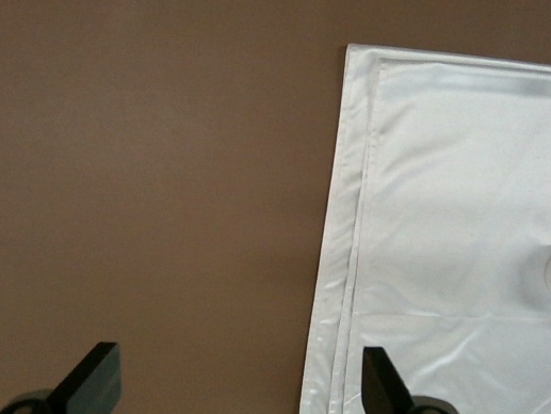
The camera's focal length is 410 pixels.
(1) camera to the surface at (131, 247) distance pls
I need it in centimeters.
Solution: About 56.5 centimetres
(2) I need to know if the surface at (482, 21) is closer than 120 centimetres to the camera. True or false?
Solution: True
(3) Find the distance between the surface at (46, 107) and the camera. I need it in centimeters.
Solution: About 53.9 centimetres
